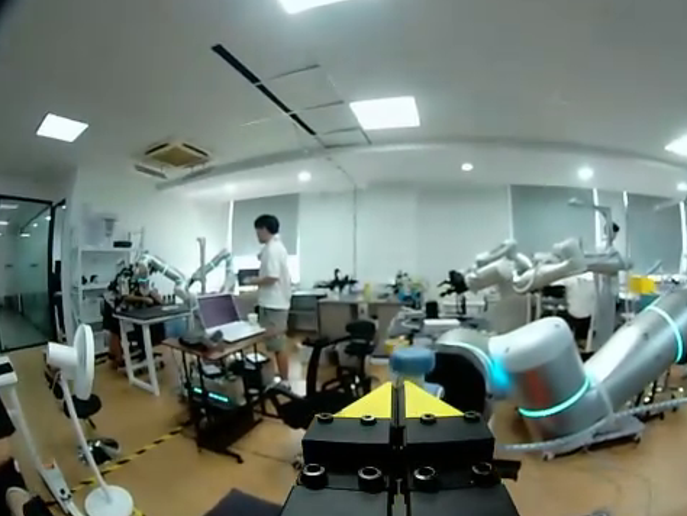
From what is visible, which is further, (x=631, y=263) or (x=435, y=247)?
(x=435, y=247)

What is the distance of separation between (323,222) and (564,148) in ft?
12.59

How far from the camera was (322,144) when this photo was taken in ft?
11.76

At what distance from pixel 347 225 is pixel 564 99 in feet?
12.33

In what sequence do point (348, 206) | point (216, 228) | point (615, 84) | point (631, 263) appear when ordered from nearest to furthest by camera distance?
point (631, 263), point (615, 84), point (348, 206), point (216, 228)

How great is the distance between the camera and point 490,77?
1.91m

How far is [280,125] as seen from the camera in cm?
298.6

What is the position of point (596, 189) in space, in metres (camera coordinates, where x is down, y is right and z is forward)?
(-1.292, 4.339, 3.948)

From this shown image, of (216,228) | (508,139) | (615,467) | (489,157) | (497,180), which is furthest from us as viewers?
(216,228)

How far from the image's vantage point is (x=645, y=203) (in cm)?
346.4

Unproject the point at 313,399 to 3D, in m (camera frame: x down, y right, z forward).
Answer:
(0.716, -0.172, 1.459)

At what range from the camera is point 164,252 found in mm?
4638

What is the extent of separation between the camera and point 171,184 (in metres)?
4.37

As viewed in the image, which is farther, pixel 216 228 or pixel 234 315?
pixel 216 228

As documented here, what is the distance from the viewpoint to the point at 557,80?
5.520 feet

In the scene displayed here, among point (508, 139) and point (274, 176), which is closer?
point (508, 139)

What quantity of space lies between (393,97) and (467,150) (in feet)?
4.29

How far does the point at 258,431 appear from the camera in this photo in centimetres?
193.2

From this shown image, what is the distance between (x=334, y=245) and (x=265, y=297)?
8.398 feet

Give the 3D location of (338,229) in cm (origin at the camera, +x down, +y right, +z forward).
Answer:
(-46.8, -8.8, 512.6)

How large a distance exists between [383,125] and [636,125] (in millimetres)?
2744

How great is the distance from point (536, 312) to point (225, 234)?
19.173 feet

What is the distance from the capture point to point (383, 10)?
1.35 metres
